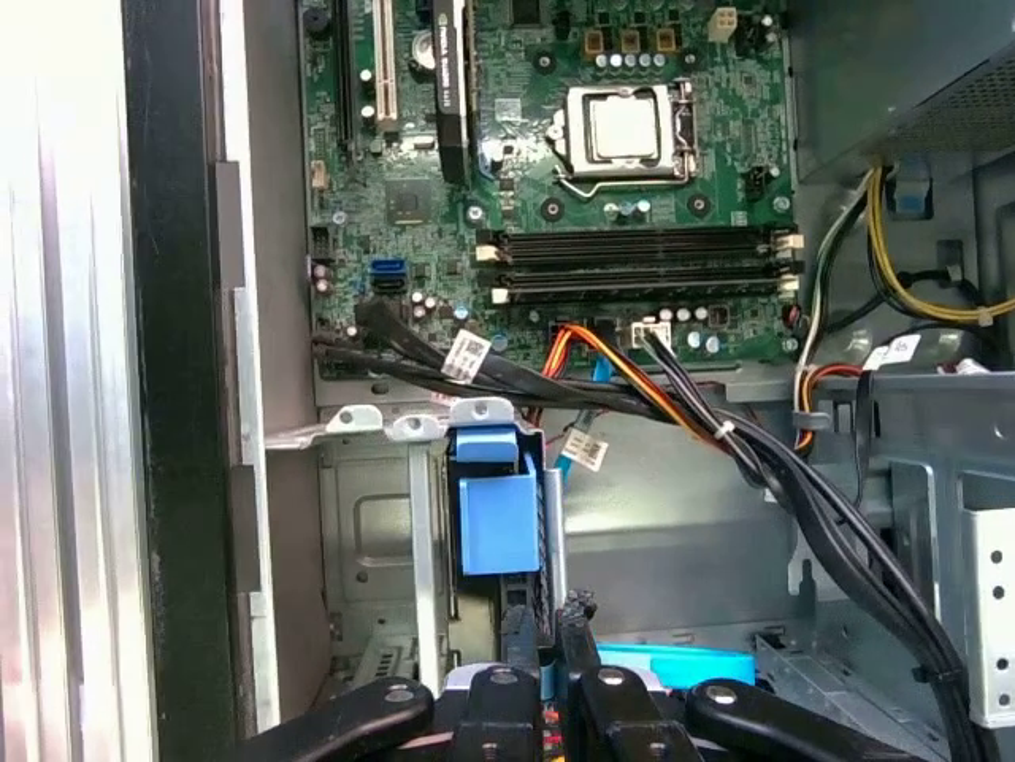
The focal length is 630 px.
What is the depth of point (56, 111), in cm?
31.8
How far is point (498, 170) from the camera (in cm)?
31.3
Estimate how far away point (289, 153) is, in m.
0.281
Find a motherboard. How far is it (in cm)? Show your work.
Position in the image: (530, 167)
Edges: (308, 183), (792, 183)
Span in pixels = 792 - 308 = 484 px
True span: about 24.4 cm
Depth = focal length * true span / span in pixels = 630 * 24.4 / 484 = 31.8 cm
